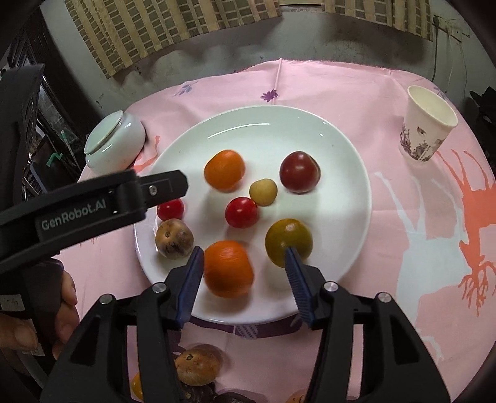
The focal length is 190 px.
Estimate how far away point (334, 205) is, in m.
0.17
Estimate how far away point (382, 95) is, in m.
0.22
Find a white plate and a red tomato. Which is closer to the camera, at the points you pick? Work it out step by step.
White plate: at (266, 133), depth ≈ 23.5 cm
Red tomato: at (241, 210), depth ≈ 17.2 cm
Compare the depths: 17.2 < 23.5
Closer: red tomato
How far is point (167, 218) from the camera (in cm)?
19.7
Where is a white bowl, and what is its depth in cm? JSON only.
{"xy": [116, 142], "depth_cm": 26.2}
